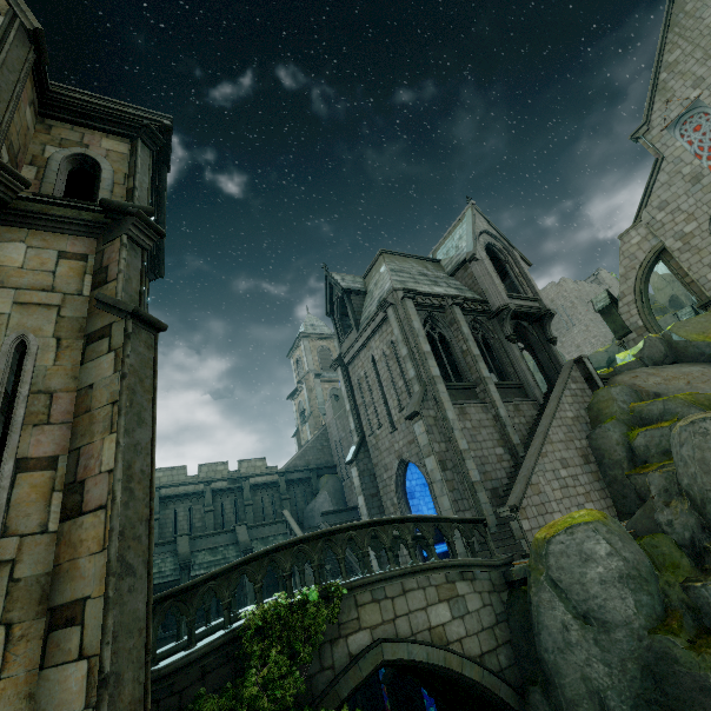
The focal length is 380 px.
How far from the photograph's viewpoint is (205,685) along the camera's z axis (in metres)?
6.81

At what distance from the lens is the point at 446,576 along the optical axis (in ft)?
32.3

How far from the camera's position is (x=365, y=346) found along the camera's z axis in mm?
22590

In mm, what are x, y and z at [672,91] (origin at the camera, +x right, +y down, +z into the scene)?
(18757, -15631, 22498)

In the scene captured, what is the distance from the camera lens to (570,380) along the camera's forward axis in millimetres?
18116

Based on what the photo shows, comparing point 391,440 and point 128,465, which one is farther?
point 391,440

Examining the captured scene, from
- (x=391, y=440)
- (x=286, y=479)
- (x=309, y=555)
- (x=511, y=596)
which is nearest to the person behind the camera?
(x=309, y=555)

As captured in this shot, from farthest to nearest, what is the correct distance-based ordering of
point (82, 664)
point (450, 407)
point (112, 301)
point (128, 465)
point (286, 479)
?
point (286, 479)
point (450, 407)
point (112, 301)
point (128, 465)
point (82, 664)

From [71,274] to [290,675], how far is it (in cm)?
828

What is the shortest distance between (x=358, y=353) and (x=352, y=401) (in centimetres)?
299

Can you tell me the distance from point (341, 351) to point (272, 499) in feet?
46.4

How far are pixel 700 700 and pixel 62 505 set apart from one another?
11240 millimetres

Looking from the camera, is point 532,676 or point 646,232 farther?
point 646,232

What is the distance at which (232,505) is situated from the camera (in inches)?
1118

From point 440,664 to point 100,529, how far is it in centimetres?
818

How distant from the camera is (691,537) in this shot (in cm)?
920

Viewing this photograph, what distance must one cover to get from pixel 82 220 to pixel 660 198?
29241 mm

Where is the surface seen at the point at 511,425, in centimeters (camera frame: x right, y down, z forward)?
(726, 326, 1772)

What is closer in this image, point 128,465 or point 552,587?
point 128,465

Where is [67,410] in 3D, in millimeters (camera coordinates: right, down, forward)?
(-4045, 770, 5224)

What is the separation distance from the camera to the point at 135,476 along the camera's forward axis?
4.76m

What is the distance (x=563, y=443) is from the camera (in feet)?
50.8

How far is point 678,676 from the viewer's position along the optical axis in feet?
24.3
